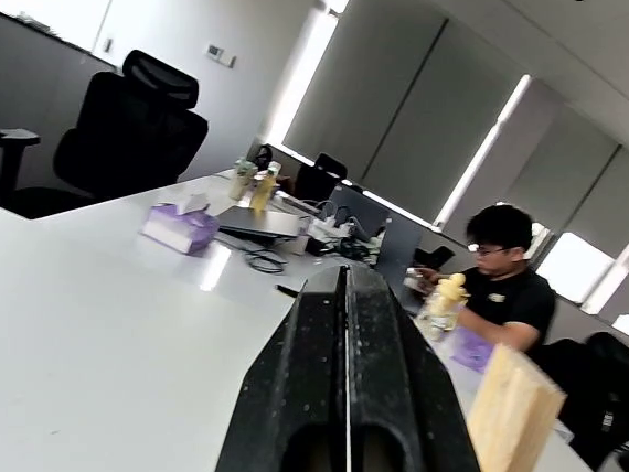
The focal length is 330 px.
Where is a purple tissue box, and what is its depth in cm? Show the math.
Location: (189, 232)
Edge pixels: (171, 247), (187, 213)
Size in pixels = √((187 - 171)² + (247 - 213)²) = 38 px
Actual size ≈ 7.3 cm
Distance = focal length · actual size / size in pixels = 330 · 7.3 / 38 = 63.4 cm
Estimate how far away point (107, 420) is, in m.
0.279
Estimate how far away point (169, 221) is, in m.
0.627
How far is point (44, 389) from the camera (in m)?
0.276
